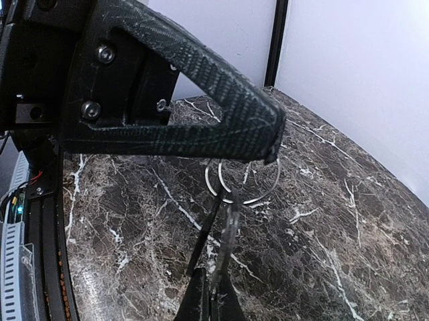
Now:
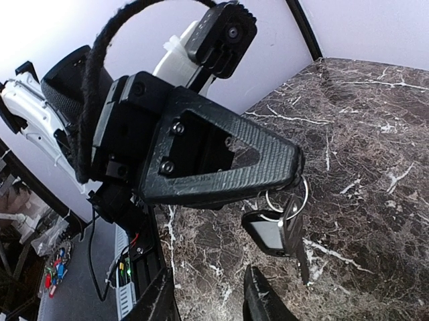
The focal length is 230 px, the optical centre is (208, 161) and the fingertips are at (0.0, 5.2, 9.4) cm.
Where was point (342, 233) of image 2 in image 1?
[243, 240]
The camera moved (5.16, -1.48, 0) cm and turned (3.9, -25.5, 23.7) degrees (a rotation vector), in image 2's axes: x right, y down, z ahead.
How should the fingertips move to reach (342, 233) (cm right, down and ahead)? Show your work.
Same point in image 1: (243, 240)
Lens distortion: too large to triangulate
Depth ≈ 25.2 cm
Right of the camera ≈ 17.4 cm
Down from the camera ≈ 9.3 cm
Offset = (right, down, depth) - fingertips = (17.4, 9.3, 25.2) - (0.0, 5.2, 9.4) = (17.4, 4.1, 15.8) cm
Between the fingers? no
